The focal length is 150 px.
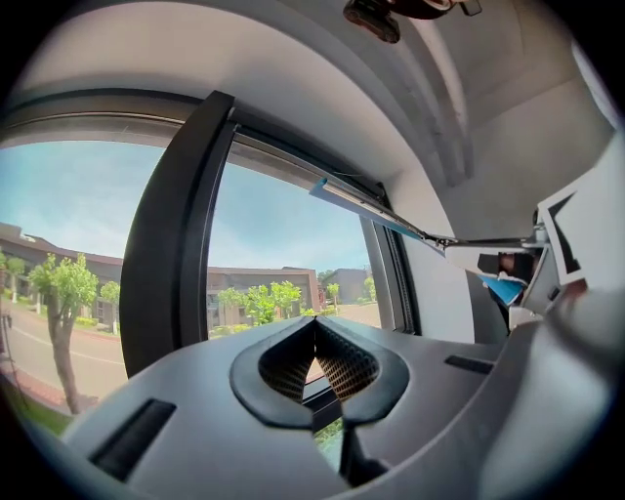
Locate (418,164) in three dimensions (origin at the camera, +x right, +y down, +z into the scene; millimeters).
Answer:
(536, -428, 609)

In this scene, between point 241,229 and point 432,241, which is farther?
point 241,229

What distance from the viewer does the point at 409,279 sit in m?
0.616

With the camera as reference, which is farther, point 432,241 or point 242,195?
point 242,195

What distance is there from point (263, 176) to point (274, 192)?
0.256 ft

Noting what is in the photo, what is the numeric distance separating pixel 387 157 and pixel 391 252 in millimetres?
455

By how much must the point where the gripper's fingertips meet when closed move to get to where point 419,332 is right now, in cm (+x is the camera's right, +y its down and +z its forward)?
(48.2, 34.4, 43.8)

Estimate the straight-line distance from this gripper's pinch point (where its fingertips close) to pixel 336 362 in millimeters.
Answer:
37

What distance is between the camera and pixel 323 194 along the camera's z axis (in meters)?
0.098

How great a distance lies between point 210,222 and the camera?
245 mm

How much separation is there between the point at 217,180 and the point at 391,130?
2.053 feet

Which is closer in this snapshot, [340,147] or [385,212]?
[385,212]

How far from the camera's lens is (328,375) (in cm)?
8.9

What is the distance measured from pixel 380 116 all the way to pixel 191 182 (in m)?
0.605

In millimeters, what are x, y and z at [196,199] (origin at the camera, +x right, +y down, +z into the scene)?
(-209, -86, 216)

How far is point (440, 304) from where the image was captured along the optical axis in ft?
1.632

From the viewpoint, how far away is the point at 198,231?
0.210 meters

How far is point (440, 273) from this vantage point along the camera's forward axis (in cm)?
51.6

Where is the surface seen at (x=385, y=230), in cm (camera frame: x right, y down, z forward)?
(35.8, -8.4, 70.2)

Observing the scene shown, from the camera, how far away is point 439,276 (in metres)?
0.518

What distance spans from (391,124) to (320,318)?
675 mm

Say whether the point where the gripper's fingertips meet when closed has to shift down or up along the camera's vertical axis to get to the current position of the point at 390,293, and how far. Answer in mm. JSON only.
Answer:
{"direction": "down", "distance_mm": 168}

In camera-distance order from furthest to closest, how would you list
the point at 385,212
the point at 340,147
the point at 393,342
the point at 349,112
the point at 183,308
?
1. the point at 340,147
2. the point at 349,112
3. the point at 183,308
4. the point at 385,212
5. the point at 393,342

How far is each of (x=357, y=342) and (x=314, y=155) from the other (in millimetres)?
547

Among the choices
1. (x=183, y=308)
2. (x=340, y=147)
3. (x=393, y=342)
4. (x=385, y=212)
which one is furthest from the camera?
(x=340, y=147)

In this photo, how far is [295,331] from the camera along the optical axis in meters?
0.081

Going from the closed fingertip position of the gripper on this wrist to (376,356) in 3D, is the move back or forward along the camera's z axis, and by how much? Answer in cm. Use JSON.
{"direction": "back", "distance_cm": 5.5}
